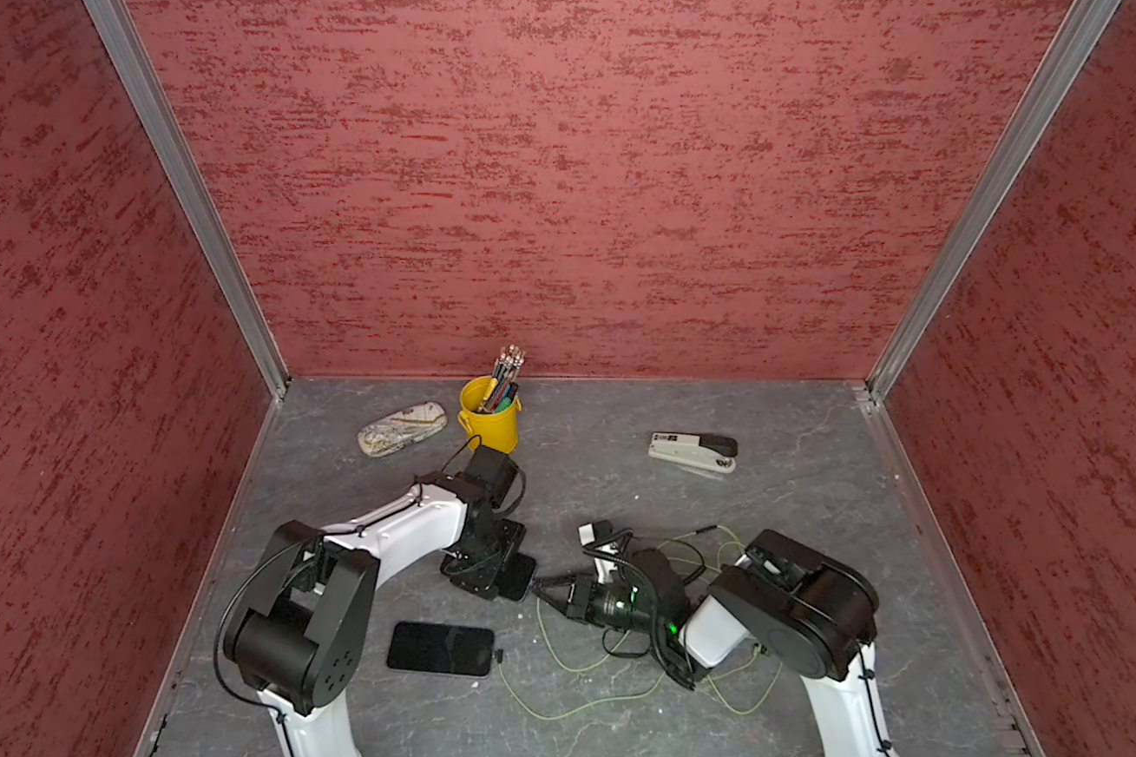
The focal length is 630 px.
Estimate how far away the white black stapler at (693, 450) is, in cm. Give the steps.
Edges: (650, 443), (736, 456)
Real size: about 14.8 cm
Apparent size = sqrt((736 - 650)^2 + (456 - 443)^2) = 87 px
Depth = focal length * real size / apparent size = 630 * 14.8 / 87 = 107.2 cm
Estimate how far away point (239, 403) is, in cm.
113.3
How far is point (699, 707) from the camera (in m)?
0.853
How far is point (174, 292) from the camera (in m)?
0.937
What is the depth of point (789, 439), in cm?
116.0
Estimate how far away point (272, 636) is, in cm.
49.8
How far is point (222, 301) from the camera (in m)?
1.083
